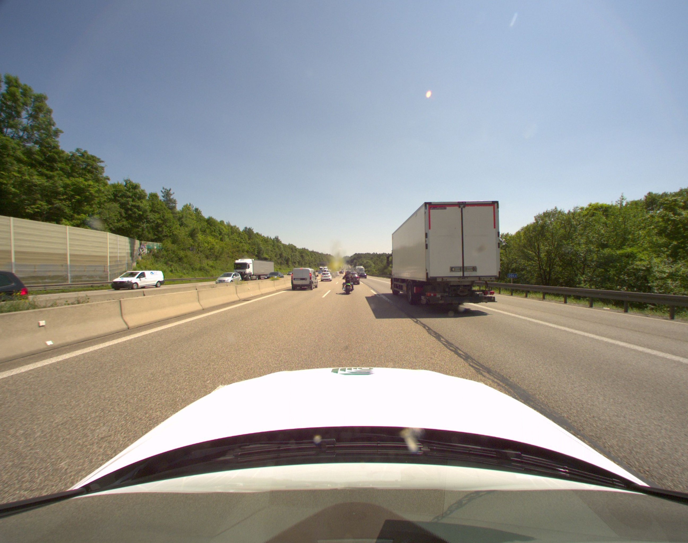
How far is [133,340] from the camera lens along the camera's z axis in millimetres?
5981

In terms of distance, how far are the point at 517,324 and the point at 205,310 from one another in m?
11.3

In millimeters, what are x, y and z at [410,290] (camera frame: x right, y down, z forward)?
(2798, 933, 11701)

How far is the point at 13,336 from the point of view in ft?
15.6

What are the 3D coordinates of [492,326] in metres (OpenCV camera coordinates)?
(3.90, 1.52, 6.99)

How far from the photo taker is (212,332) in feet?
21.5

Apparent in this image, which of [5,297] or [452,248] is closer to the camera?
[5,297]

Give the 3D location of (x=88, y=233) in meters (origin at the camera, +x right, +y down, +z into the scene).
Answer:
(-26.48, -3.70, 26.15)

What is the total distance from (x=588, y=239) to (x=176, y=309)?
26273 millimetres

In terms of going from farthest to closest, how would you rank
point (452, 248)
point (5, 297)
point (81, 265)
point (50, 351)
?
point (81, 265), point (452, 248), point (5, 297), point (50, 351)

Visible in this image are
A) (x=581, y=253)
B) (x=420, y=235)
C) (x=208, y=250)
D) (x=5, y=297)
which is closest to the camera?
(x=5, y=297)

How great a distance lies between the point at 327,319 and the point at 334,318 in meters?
0.28

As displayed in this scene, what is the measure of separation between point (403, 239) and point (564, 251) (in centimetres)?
1363

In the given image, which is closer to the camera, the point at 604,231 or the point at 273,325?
the point at 273,325

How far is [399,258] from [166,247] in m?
49.4

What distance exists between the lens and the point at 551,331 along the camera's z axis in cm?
636

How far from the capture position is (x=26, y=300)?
5.68 meters

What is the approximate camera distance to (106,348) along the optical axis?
535 cm

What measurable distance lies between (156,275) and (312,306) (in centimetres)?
2604

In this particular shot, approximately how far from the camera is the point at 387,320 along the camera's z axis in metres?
8.13

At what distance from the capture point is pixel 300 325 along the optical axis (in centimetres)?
746

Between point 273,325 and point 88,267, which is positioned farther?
point 88,267

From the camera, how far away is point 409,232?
11.4 m
